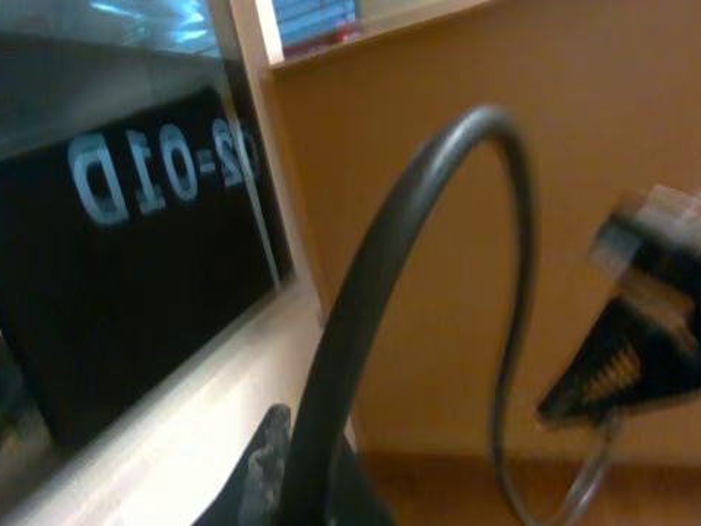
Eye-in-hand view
The photo places the spot at pixel (105,124) at a depth of 22.2 inches.
From the lens, the spot at pixel (29,377) is about 17.3 inches away.
With the spot at pixel (108,485) set to zero depth, the spot at pixel (552,209) sits at 13.3 inches.
Of the spot at pixel (97,466) and the spot at pixel (336,354), the camera is closer to the spot at pixel (336,354).
